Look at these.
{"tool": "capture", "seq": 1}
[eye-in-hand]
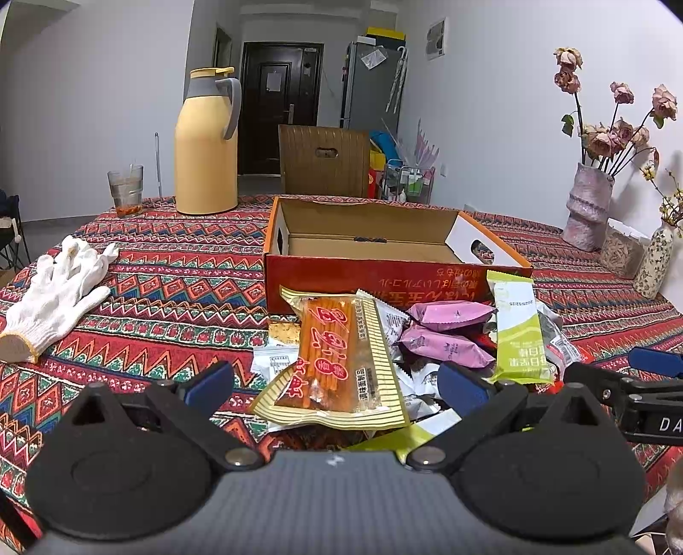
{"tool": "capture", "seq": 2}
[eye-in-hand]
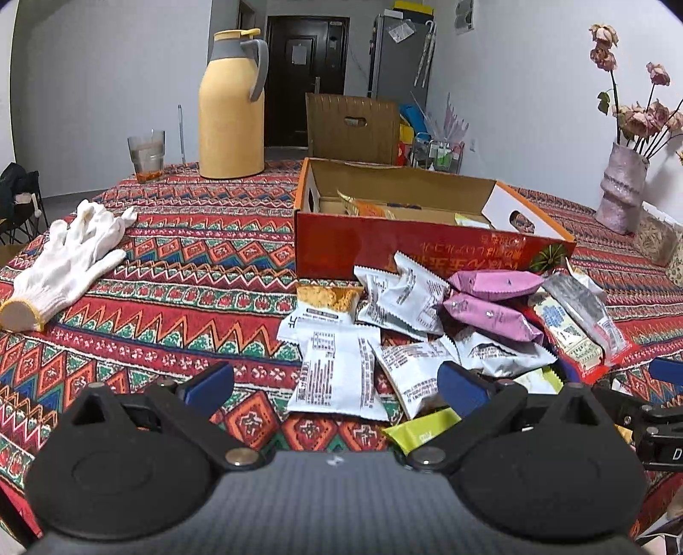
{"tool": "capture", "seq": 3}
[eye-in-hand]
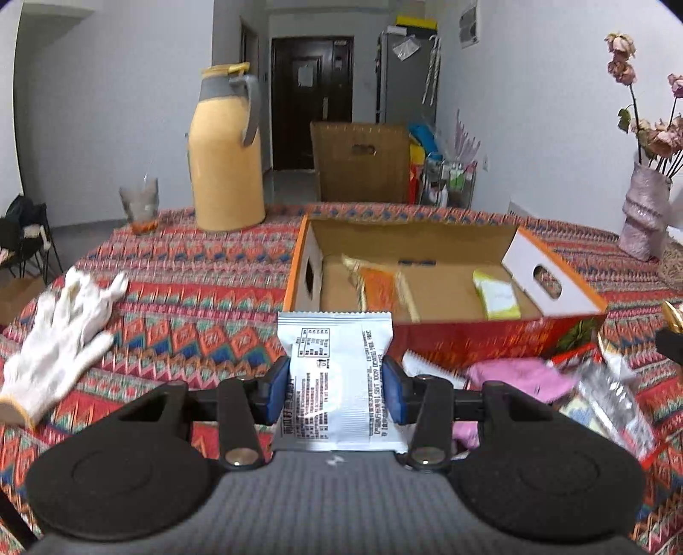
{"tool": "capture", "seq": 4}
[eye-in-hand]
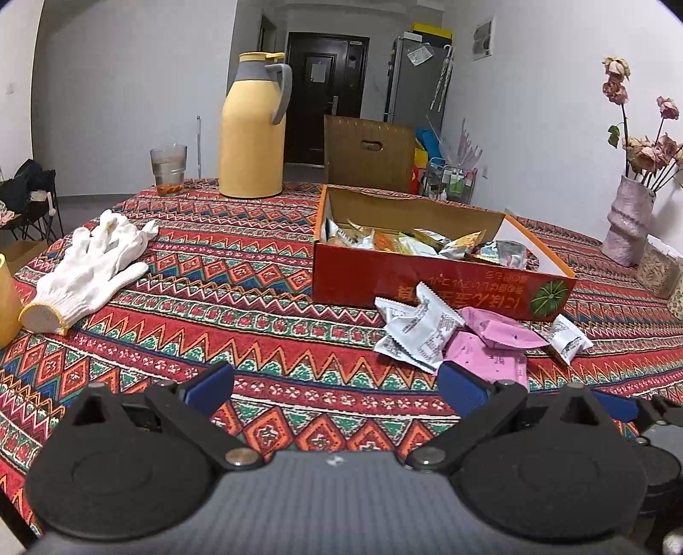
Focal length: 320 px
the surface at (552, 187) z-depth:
116 centimeters.
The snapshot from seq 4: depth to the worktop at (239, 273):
37 centimeters.
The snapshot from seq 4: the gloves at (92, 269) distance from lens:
31 centimeters.
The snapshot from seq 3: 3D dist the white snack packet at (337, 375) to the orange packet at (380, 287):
23 centimeters.
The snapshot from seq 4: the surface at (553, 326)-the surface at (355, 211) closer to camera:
The surface at (553, 326).
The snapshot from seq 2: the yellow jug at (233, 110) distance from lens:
52 centimeters.
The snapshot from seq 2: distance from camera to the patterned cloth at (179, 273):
31 centimeters.
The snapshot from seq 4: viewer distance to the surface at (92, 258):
32 centimeters.
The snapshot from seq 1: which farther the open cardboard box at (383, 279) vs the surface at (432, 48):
The surface at (432, 48).
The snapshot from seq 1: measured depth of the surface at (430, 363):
26 centimeters.
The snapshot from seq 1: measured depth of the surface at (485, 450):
6 centimeters.
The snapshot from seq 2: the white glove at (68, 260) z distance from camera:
28 centimeters.
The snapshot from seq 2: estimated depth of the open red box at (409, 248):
30 centimeters.
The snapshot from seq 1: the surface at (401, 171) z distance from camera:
210 centimeters.
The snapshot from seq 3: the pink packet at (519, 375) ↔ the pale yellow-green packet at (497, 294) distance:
16 centimeters.
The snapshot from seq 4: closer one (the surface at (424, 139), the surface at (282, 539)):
The surface at (282, 539).
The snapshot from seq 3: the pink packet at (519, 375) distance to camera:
21 centimeters.
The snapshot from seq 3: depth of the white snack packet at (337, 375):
14 centimeters.
